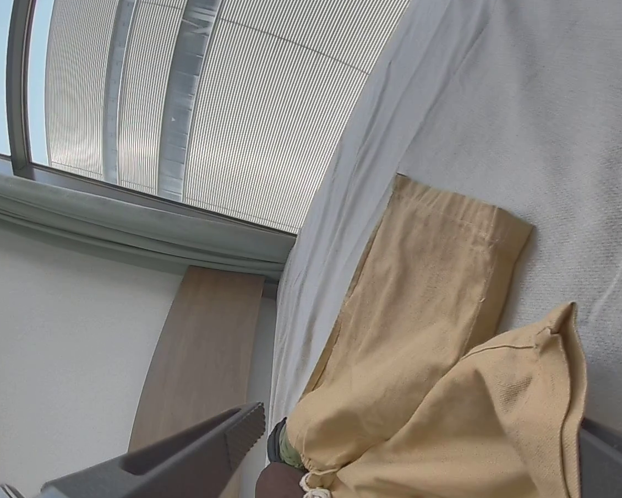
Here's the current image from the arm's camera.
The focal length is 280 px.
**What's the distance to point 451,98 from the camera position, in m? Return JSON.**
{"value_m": 0.279}

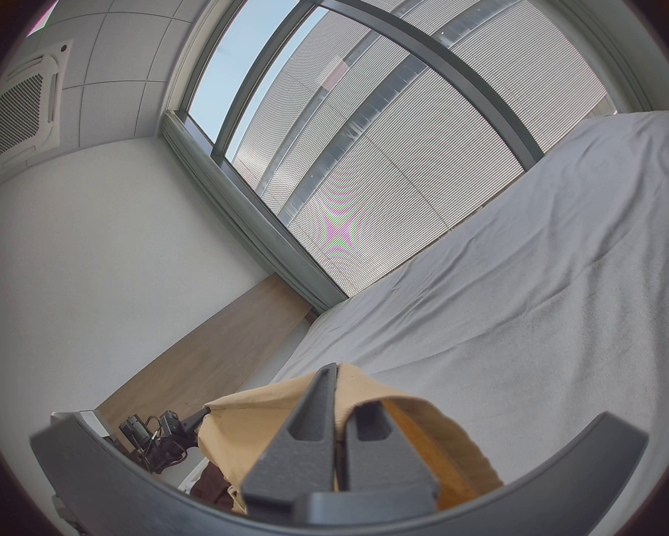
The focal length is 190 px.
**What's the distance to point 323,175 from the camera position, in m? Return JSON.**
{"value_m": 1.116}

